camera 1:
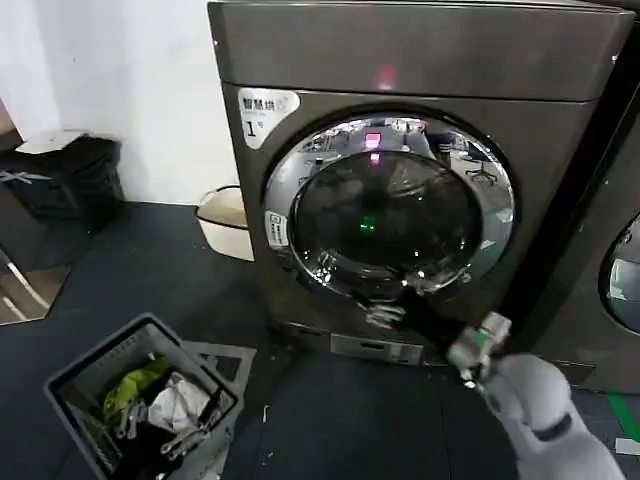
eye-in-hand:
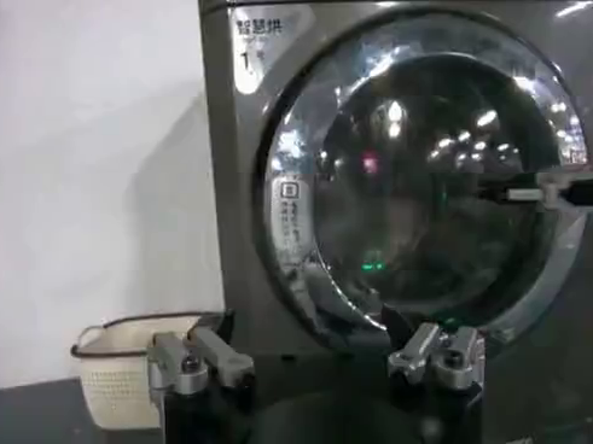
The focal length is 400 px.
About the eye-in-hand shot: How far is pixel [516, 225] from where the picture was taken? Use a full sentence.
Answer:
Seen from the camera, pixel [516, 225] lies at a depth of 0.614 metres.
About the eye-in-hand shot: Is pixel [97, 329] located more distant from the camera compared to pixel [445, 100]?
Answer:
yes
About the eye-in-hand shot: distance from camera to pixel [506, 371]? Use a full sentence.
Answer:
The picture puts pixel [506, 371] at a depth of 0.666 metres.
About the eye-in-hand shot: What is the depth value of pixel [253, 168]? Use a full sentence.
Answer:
The distance between the lens and pixel [253, 168] is 0.605 metres.
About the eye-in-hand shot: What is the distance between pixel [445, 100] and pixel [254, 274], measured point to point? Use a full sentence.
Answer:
The segment joining pixel [445, 100] and pixel [254, 274] has a length of 0.396 metres.
